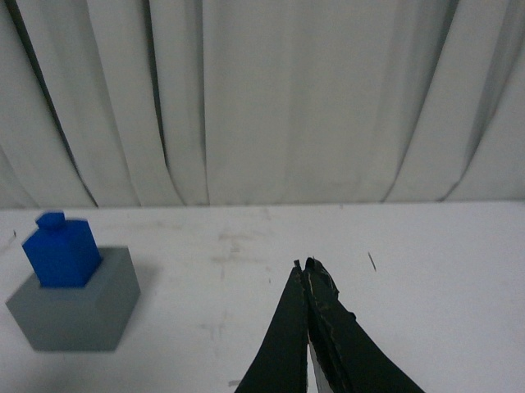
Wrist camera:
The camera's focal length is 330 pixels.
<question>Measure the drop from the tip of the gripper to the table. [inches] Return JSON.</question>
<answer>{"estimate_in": 10.1}</answer>
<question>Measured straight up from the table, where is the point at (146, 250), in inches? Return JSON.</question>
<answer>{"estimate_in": 0.0}</answer>
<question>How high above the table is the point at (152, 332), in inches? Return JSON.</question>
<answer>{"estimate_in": 0.0}</answer>
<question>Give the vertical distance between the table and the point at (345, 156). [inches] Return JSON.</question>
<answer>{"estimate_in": 4.3}</answer>
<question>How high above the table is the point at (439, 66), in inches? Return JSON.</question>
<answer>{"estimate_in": 10.1}</answer>
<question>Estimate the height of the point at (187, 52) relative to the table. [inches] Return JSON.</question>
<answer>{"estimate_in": 10.9}</answer>
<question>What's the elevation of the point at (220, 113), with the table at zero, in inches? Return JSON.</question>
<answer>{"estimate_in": 7.4}</answer>
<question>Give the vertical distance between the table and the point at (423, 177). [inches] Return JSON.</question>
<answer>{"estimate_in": 2.6}</answer>
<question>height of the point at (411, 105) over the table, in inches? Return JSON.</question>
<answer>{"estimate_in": 7.7}</answer>
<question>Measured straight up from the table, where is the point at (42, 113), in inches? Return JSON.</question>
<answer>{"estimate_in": 7.6}</answer>
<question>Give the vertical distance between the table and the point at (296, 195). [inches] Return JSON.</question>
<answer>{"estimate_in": 1.0}</answer>
